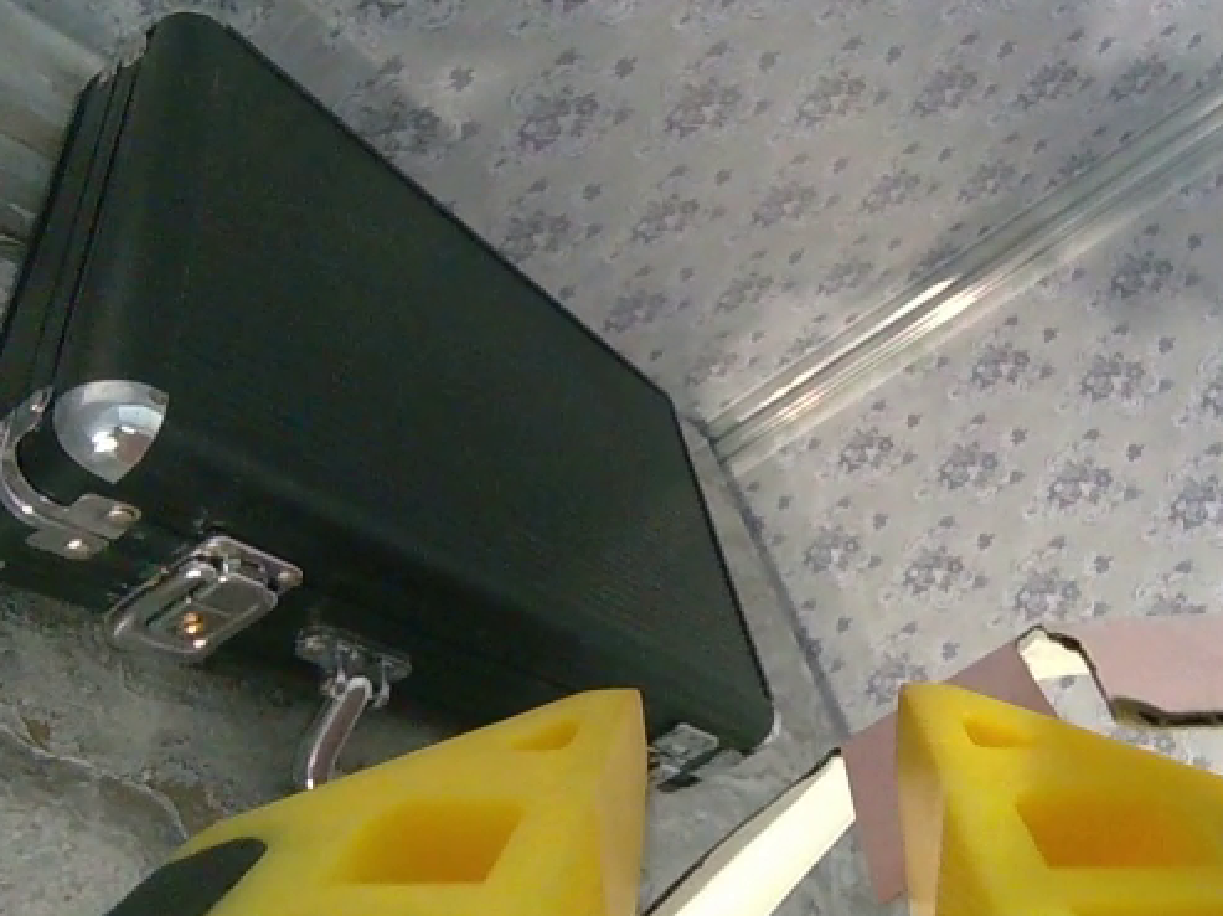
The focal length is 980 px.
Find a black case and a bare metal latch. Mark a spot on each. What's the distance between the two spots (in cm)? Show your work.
Black case: at (261, 348), depth: about 25.2 cm
Bare metal latch: at (224, 584), depth: about 22.7 cm
Difference across the image: about 5.6 cm
Depth difference = 25.2 - 22.7 = 2.5 cm
Total distance = sqrt(difference across the image^2 + depth difference^2) = sqrt(5.6^2 + 2.5^2) = 6.1 cm
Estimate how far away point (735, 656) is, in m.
0.402
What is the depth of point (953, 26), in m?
0.603
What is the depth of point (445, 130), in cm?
51.1
